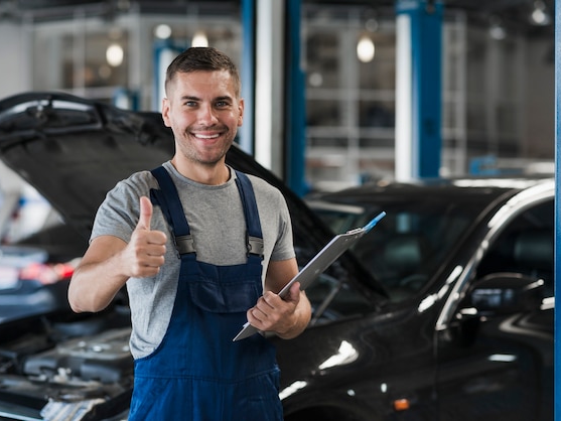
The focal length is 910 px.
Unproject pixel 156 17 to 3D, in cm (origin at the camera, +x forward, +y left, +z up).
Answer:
(1906, 260, 405)

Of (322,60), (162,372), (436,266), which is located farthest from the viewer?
(322,60)

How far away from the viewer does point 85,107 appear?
8.71ft

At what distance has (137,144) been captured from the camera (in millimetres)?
2764

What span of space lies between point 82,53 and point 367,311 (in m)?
17.6

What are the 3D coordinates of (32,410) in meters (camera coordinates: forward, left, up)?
(2.75, 0.75, -0.61)

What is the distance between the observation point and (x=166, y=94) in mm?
1970

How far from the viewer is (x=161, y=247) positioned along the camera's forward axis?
1.69 metres

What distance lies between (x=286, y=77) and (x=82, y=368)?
264 centimetres

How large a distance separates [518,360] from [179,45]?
25.8ft

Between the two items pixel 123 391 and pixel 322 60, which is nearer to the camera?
pixel 123 391

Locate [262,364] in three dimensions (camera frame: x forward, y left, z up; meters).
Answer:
(2.02, 0.04, -0.34)

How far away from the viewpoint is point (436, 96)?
7448 mm

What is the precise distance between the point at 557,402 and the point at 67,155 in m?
1.85

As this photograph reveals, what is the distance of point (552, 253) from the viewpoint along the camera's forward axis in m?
3.51

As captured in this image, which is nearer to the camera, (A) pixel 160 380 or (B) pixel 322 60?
(A) pixel 160 380

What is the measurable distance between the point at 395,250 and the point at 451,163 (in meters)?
16.7

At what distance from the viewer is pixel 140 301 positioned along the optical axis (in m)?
1.95

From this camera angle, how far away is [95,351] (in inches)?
132

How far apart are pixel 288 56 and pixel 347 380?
2922 millimetres

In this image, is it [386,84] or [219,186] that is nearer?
[219,186]

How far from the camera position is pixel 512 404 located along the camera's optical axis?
3119 mm

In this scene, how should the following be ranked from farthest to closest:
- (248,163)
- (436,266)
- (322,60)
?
(322,60)
(436,266)
(248,163)
